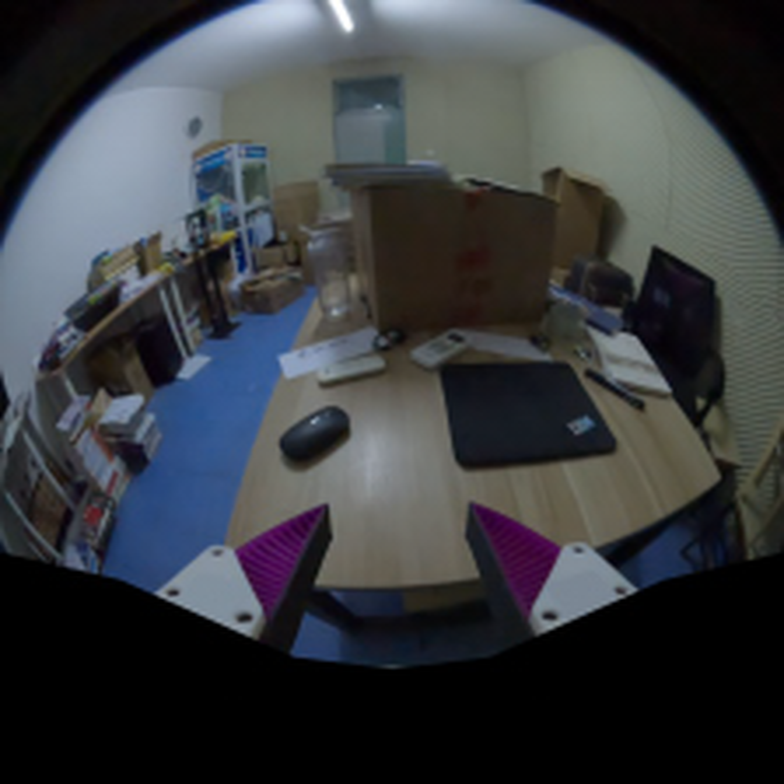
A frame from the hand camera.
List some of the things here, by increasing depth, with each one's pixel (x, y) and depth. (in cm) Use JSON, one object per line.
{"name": "black computer mouse", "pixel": [323, 428], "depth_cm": 39.1}
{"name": "black mouse pad", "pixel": [498, 414], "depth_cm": 42.5}
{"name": "open notebook", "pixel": [621, 358], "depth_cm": 51.6}
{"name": "white remote control", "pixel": [348, 369], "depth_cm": 51.9}
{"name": "large cardboard box", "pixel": [428, 257], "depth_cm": 54.2}
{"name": "white remote control", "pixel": [439, 351], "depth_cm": 54.2}
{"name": "white paper sheet", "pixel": [299, 362], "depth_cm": 56.9}
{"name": "clear glass jar", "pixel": [327, 250], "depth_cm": 59.6}
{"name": "white paper sheet", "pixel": [484, 341], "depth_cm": 60.2}
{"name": "large cardboard box", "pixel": [579, 222], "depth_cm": 161.2}
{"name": "large cardboard box", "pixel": [271, 292], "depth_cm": 249.4}
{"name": "large cardboard box", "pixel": [292, 204], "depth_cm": 272.3}
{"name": "large cardboard box", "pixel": [285, 253], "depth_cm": 293.0}

